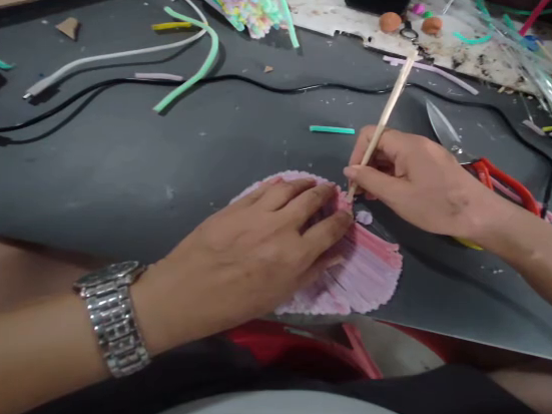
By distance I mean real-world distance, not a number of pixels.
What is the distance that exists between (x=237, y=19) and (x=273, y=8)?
0.042m

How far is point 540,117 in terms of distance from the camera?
0.326 metres

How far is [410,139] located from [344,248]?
0.421 feet

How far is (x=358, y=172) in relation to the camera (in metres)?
0.236

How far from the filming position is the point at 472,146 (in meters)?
0.309

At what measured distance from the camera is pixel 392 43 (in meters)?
0.327

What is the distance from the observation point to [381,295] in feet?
0.859

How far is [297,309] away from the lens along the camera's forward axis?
0.262 metres

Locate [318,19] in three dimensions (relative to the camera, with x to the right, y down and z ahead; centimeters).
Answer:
(4.8, -29.3, 33.5)

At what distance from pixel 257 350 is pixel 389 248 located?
296 millimetres

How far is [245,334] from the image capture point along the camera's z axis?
1.678 ft

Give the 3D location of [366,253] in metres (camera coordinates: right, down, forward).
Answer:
(0.075, 0.048, 0.271)

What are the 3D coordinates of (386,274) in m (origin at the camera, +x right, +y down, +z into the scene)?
(0.089, 0.069, 0.265)

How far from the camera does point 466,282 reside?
27.6cm

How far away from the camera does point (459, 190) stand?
18.3 centimetres
